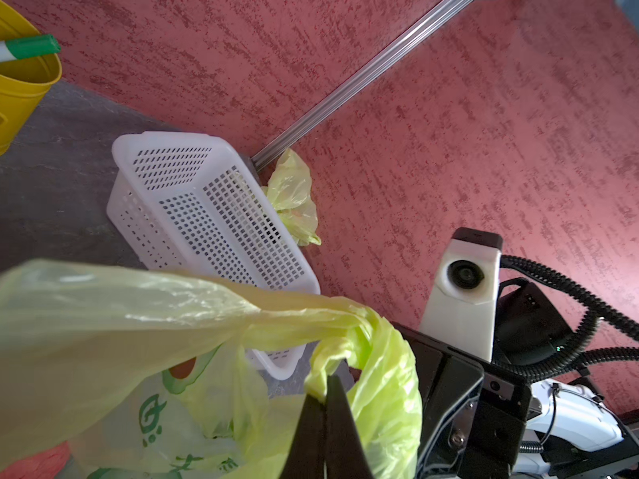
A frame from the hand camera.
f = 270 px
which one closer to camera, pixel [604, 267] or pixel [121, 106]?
Pixel [604, 267] and pixel [121, 106] differ in depth, and the closer of them is pixel [121, 106].
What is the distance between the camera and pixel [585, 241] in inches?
The z-distance from the camera to pixel [585, 241] is 24.3 inches.
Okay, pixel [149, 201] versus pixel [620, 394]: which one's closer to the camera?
In the depth comparison of pixel [149, 201] and pixel [620, 394], the closer one is pixel [149, 201].
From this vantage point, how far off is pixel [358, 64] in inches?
The z-distance from the camera to pixel [358, 64] is 28.8 inches.
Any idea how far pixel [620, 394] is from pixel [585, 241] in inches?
distance from pixel [620, 394] to pixel [585, 241] is roughly 13.4 inches
